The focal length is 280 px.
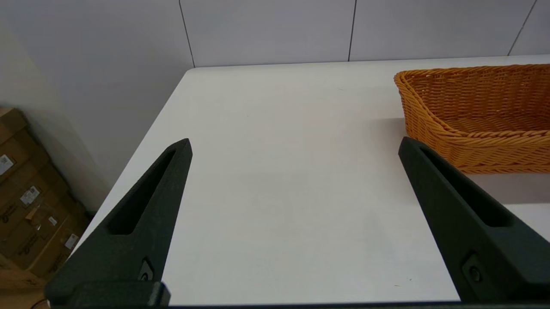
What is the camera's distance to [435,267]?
0.953ft

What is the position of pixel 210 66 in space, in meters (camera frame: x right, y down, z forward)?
(-0.172, -0.230, 0.695)

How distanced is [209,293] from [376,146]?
1.065ft

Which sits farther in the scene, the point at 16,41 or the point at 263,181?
the point at 16,41

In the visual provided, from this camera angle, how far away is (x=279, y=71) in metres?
0.67

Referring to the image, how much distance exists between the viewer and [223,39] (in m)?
0.65

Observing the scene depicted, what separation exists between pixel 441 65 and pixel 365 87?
0.788 ft

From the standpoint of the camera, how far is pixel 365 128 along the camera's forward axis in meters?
0.48

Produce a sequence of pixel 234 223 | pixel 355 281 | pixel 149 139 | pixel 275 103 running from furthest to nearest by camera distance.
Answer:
1. pixel 275 103
2. pixel 149 139
3. pixel 234 223
4. pixel 355 281

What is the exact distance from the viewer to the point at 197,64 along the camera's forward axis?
2.256 feet

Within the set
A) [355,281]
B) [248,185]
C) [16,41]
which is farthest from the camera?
[16,41]

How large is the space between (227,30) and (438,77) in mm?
456

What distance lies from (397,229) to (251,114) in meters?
0.32

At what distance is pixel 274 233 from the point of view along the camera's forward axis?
32.8 centimetres

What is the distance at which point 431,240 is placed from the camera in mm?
316

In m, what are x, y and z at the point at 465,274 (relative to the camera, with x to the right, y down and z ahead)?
(0.055, 0.035, 0.082)

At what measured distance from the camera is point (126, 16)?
602 millimetres

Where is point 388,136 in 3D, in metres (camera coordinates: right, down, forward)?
(0.184, -0.036, 0.466)

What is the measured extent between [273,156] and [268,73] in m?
0.30

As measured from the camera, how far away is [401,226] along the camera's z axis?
0.33 metres

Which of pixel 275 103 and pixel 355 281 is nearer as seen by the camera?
pixel 355 281

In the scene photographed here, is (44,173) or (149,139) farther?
(44,173)

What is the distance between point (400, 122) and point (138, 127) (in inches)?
26.89
